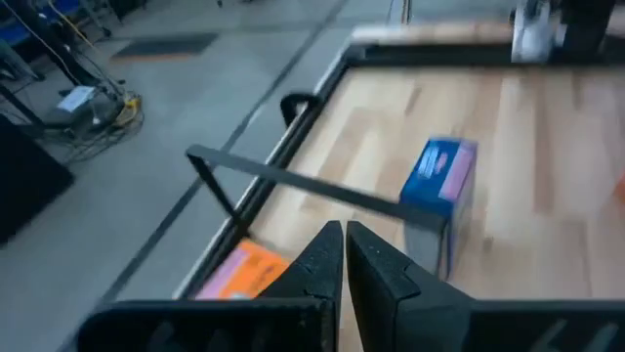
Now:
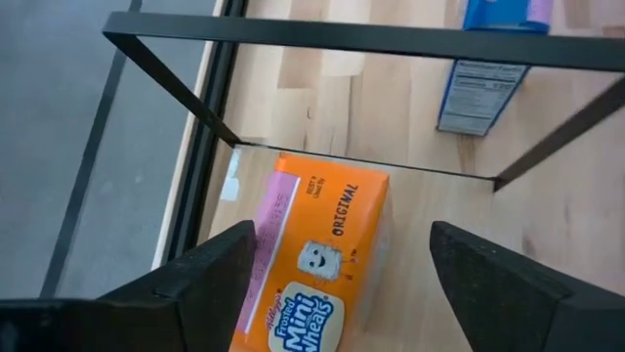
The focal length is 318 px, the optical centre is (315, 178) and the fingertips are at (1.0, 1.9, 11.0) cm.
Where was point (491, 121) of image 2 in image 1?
[436, 265]
